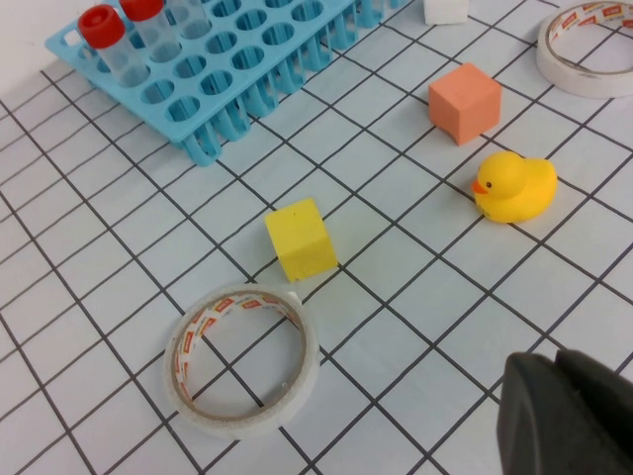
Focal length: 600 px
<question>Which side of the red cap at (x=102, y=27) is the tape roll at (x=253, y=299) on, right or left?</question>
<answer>Right</answer>
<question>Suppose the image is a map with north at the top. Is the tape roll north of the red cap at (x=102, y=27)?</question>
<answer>No</answer>
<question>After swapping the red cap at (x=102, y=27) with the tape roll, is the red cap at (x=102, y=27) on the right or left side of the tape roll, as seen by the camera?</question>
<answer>Right</answer>
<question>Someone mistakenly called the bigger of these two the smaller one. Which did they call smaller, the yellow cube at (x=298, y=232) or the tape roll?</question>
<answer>The tape roll</answer>
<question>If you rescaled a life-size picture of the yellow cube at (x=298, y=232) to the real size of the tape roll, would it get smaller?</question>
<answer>No</answer>
